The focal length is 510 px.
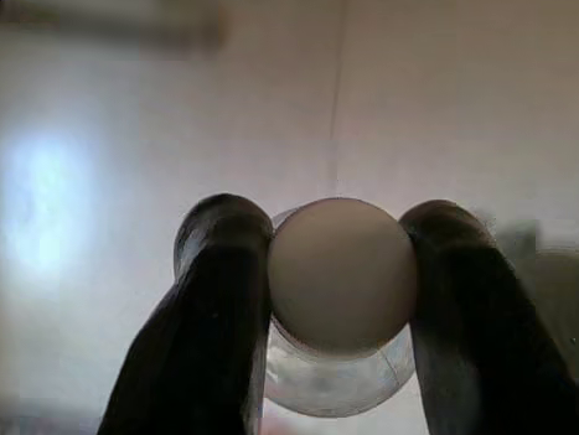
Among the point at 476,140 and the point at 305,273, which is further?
the point at 476,140

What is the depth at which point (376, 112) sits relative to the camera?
0.62 metres

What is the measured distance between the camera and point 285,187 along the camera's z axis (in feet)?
2.20

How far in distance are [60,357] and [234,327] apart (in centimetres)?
91.2

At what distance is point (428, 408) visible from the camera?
8.2cm

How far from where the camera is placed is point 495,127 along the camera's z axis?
1.936 feet

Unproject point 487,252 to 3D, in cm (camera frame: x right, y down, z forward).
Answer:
(3.0, 0.5, 7.6)

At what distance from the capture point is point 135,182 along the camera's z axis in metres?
0.72

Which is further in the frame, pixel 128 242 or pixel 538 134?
pixel 128 242

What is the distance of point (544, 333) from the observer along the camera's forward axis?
0.205ft

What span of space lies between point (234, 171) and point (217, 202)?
586 mm

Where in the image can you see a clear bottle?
(344, 275)

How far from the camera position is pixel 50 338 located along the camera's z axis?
0.86m

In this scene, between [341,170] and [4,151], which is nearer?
[341,170]

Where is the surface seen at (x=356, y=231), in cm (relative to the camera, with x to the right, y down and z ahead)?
(1.2, 0.2, 8.9)

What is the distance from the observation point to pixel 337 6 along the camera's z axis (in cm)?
60.2

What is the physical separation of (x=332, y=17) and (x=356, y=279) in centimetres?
58.2

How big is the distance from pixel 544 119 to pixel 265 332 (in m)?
0.60
